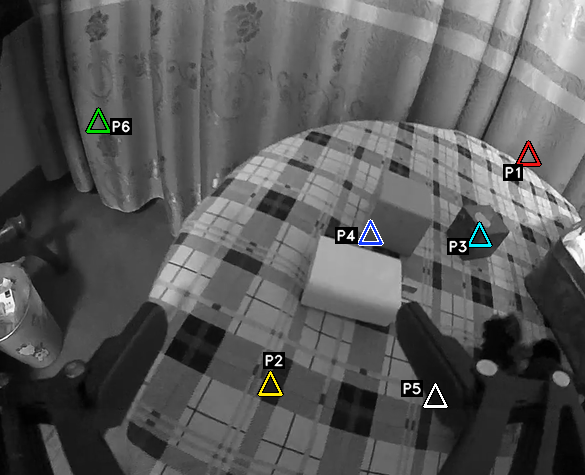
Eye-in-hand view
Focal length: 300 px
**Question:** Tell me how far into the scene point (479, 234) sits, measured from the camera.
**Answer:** ~192 mm

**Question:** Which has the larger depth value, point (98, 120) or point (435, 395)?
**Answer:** Point (98, 120)

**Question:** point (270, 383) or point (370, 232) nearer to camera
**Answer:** Point (270, 383)

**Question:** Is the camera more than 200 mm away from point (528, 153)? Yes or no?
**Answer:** Yes

